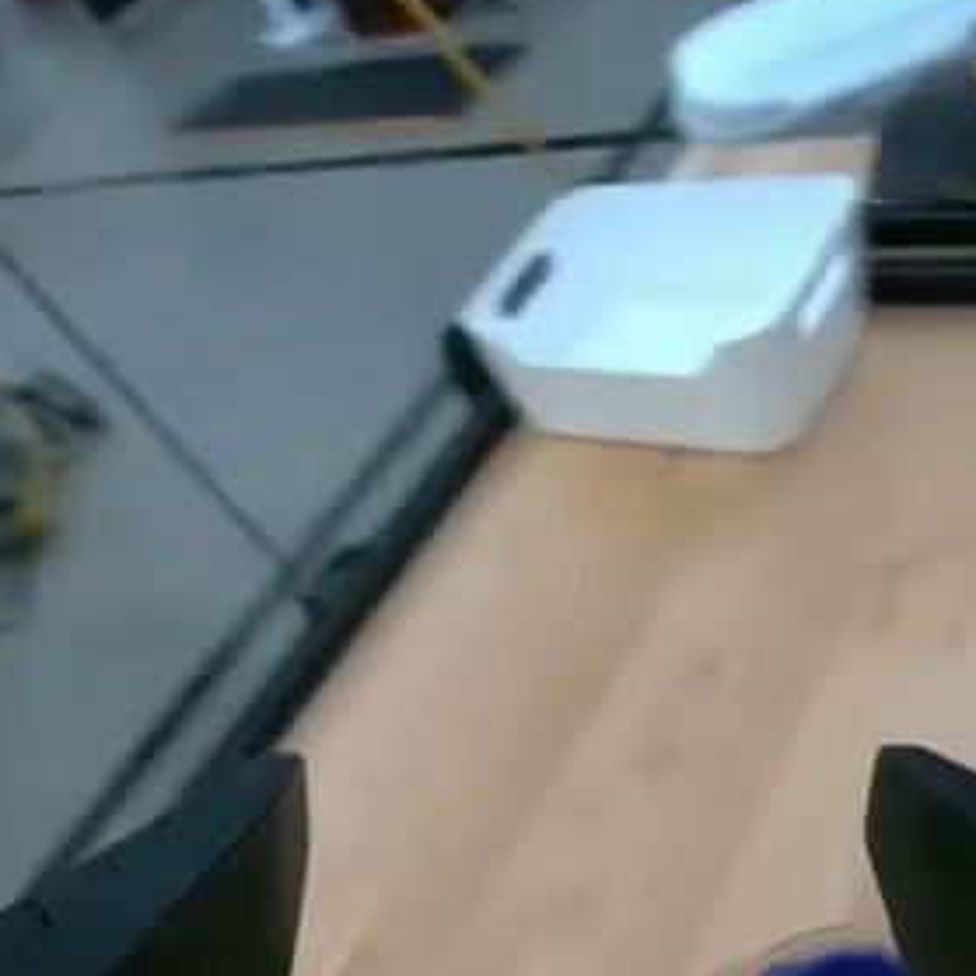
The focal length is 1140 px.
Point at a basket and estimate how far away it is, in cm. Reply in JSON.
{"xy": [683, 309], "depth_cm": 67.7}
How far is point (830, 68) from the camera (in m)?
1.297
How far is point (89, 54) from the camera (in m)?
5.196
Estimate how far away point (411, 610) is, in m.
0.618
